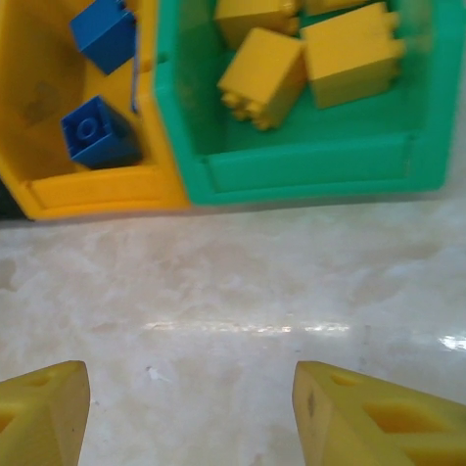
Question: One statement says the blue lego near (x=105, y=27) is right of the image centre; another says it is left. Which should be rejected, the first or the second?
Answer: the first

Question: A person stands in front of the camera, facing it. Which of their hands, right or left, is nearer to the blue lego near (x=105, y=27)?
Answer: right

